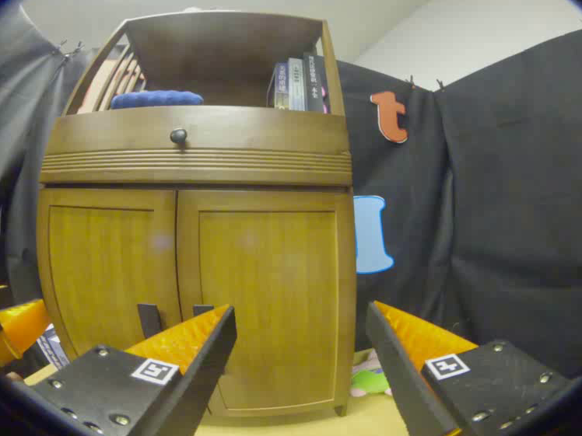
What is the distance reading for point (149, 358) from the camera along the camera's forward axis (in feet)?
0.26

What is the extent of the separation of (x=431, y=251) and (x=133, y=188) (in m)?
1.05

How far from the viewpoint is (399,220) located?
35.24 inches

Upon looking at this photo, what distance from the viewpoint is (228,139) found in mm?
358

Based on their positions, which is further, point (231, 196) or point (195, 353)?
point (231, 196)

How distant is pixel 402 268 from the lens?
88.2cm

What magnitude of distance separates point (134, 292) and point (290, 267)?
0.25 m

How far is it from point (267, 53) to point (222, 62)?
0.520 feet

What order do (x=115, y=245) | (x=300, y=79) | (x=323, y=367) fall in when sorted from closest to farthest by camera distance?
(x=115, y=245)
(x=323, y=367)
(x=300, y=79)

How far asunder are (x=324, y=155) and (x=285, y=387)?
476 millimetres

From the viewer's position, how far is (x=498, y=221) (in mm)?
754

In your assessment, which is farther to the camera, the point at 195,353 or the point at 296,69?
the point at 296,69

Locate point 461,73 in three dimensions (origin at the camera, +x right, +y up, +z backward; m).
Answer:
(1.002, 0.947, -0.965)

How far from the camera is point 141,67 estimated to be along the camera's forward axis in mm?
593

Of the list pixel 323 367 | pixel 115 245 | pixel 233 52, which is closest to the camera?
pixel 115 245

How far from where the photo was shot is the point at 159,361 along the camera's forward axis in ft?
0.25

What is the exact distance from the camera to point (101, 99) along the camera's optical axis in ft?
1.35

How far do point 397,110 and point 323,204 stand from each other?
2.922ft

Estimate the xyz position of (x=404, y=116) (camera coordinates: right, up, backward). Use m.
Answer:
(0.531, 0.529, -0.985)

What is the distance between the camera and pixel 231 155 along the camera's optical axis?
14.03 inches

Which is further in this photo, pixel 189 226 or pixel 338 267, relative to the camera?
pixel 338 267

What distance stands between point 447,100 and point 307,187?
120.0cm

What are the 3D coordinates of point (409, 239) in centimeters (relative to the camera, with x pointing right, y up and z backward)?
(46.3, -10.2, -89.6)
